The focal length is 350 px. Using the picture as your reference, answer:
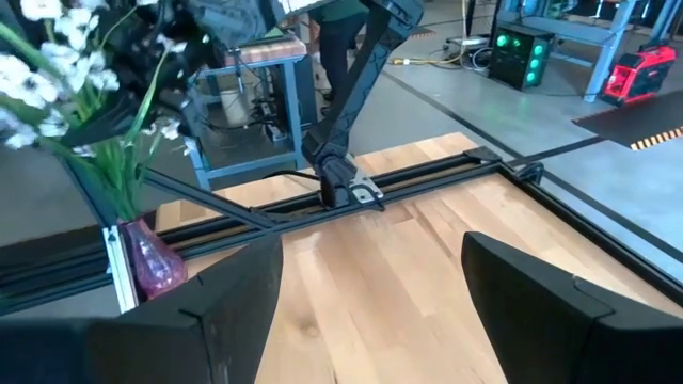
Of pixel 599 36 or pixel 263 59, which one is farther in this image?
pixel 599 36

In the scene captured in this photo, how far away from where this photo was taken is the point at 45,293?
1.829 ft

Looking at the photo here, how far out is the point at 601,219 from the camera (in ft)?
5.93

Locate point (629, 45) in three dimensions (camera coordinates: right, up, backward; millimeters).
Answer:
(2419, 1205, -2870)

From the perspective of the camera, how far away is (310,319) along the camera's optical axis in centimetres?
50.6

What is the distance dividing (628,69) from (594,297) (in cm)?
358.2

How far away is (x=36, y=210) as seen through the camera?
85.62 inches

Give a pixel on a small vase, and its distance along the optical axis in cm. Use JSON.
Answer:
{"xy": [153, 259], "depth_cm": 53.1}

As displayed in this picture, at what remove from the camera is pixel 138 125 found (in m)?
0.39

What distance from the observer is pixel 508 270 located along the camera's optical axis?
0.08 metres

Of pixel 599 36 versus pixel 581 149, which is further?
pixel 599 36

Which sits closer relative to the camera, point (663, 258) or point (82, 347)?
point (82, 347)

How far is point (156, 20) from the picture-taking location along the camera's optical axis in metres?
0.36

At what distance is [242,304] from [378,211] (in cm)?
62.4

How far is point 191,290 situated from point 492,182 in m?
0.76

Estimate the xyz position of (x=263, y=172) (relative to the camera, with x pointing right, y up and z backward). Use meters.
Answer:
(-0.473, 0.106, -2.125)

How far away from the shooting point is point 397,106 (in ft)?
10.39

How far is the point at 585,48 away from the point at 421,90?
1.47 meters
